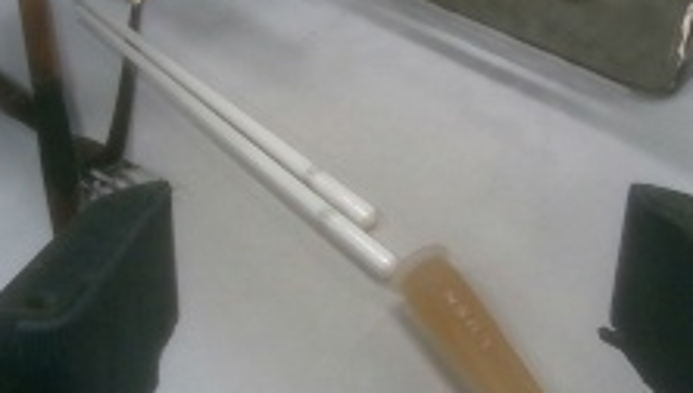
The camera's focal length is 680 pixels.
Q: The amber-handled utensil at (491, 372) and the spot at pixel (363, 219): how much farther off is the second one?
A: approx. 2.0 inches
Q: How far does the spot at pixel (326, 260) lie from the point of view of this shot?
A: approx. 9.1 inches
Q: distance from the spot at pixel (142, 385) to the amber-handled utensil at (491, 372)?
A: approx. 4.8 inches
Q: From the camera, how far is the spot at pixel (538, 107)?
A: approx. 10.3 inches
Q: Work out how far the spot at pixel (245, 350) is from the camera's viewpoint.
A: approx. 8.4 inches
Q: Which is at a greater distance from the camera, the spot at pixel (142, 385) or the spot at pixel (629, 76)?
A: the spot at pixel (629, 76)
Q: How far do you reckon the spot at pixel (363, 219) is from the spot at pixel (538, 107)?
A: approx. 3.3 inches
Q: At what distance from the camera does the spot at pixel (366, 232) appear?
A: approx. 9.4 inches
